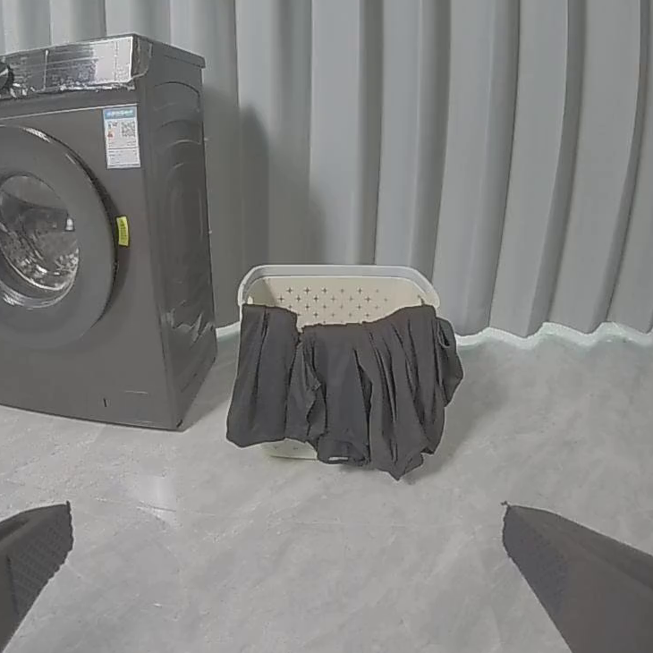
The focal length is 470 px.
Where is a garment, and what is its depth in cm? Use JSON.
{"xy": [362, 390], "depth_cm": 84.0}
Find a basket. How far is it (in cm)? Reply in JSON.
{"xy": [326, 294], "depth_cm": 108.4}
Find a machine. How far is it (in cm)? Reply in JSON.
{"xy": [58, 161], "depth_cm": 80.6}
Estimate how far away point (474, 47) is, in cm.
116.6
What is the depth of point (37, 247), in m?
1.01
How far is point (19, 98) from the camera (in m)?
0.80
